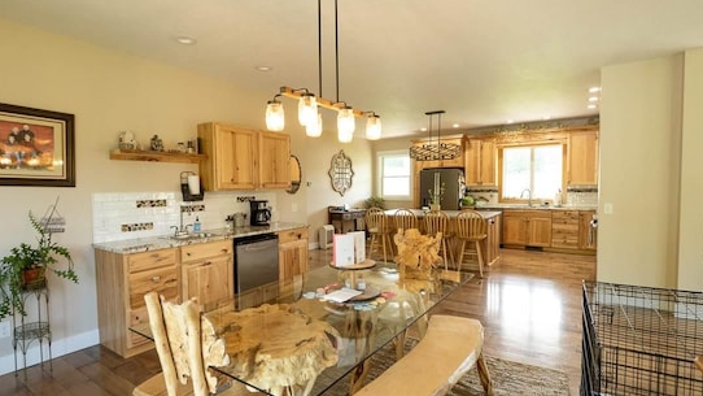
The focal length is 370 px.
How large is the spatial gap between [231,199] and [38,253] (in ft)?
6.60

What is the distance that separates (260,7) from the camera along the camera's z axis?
261 centimetres

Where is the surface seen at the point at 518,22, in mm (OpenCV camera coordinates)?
(1276, -1340, 2928)

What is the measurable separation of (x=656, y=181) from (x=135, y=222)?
522 centimetres

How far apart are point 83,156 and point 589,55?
4.72 meters

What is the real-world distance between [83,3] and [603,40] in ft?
13.4

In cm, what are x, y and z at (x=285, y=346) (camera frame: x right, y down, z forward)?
(-28, 63, 158)

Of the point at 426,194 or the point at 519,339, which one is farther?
the point at 426,194

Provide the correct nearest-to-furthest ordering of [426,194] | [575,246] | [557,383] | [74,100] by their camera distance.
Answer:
[557,383]
[74,100]
[575,246]
[426,194]

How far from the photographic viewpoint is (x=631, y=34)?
3.21 m

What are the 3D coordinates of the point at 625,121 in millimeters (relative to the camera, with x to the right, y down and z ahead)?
(2875, -799, 4005)

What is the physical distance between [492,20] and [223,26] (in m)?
2.05

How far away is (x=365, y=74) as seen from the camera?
4.22 meters

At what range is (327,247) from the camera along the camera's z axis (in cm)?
752

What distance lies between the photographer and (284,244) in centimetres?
438

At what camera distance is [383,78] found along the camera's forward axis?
14.3 feet

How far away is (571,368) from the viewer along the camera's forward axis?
273 centimetres

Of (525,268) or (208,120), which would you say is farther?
(525,268)

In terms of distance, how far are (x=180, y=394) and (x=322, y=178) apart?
6.38m

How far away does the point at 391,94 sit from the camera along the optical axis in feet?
16.7

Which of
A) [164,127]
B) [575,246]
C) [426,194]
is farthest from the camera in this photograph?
[426,194]

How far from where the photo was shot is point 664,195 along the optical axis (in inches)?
153
